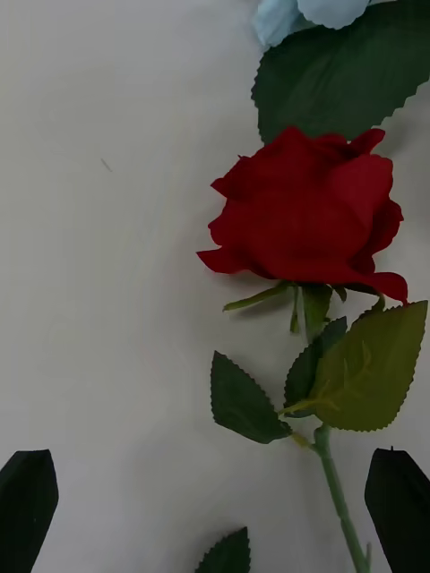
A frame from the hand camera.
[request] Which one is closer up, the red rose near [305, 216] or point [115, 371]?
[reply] the red rose near [305, 216]
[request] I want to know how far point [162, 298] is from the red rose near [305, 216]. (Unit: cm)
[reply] 8.2 cm
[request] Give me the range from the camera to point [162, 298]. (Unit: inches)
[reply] 6.9 in
